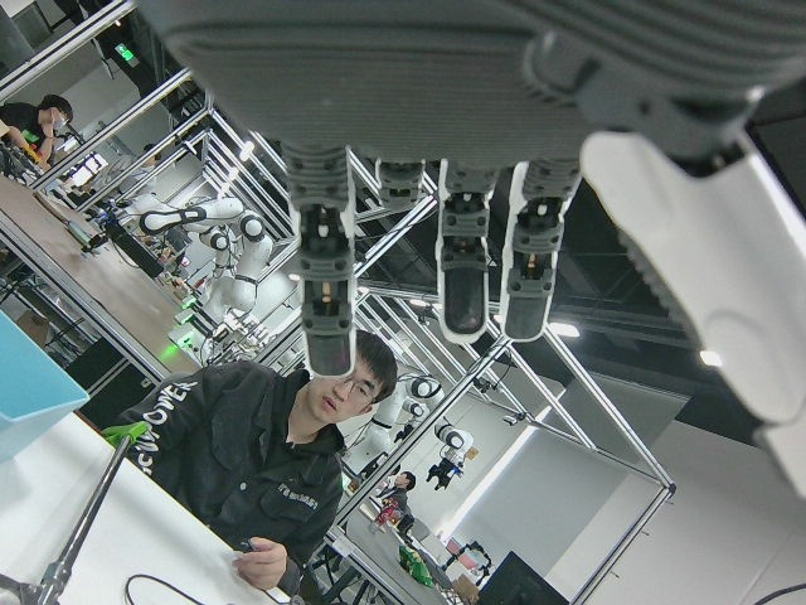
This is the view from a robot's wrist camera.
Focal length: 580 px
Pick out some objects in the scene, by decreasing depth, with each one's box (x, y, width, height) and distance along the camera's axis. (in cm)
1. green clamp: [101, 421, 48, 26], 108.4 cm
2. light blue plastic bin: [0, 313, 89, 148], 67.9 cm

